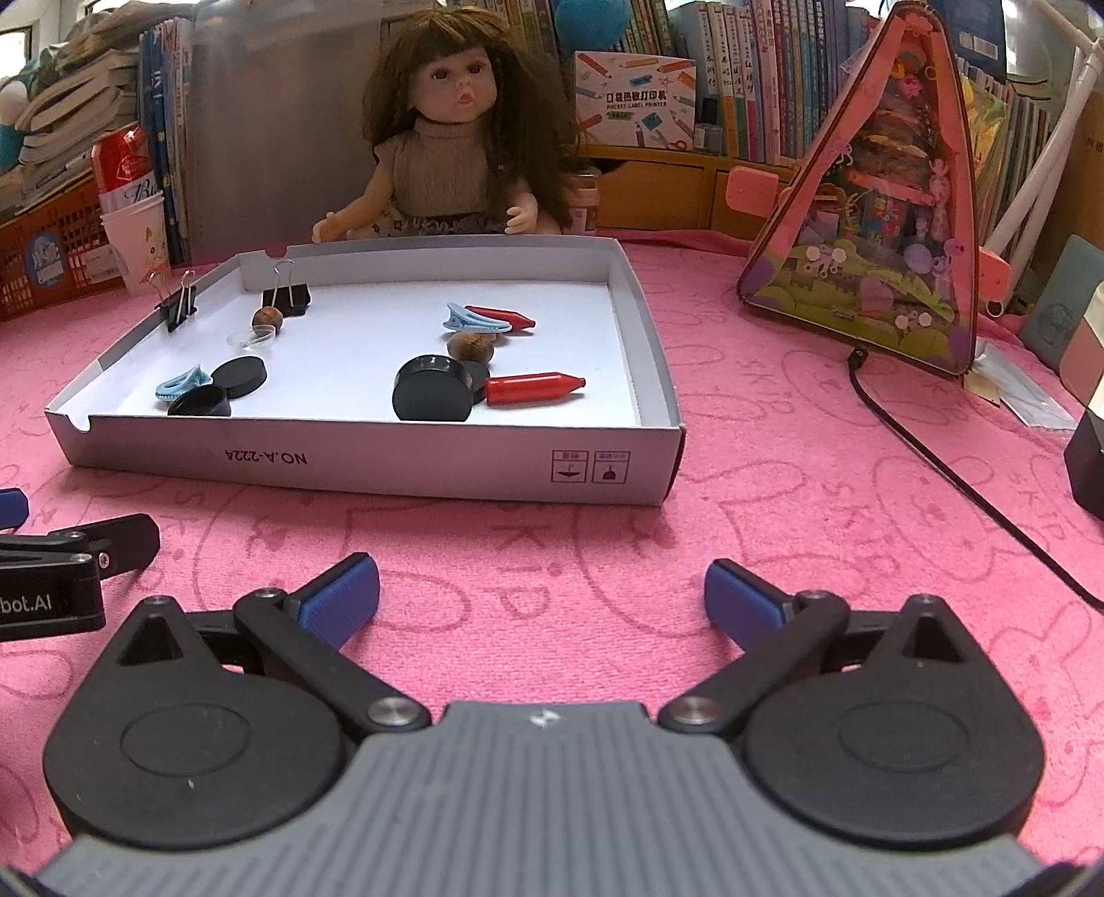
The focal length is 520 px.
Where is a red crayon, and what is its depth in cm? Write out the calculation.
Position in the image: (530, 387)
Edges: (485, 392), (585, 383)
Apparent size = sqrt((585 - 485)**2 + (392 - 383)**2) = 100 px
True size ~ 4.7 cm
Distance = focal length * true size / apparent size = 520 * 4.7 / 100 = 24.4 cm
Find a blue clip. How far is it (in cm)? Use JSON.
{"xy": [170, 390], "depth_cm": 22.3}
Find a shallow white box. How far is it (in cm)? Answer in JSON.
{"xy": [323, 425], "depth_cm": 16.5}
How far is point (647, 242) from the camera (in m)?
0.465
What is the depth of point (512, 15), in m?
0.392
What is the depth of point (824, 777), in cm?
4.0
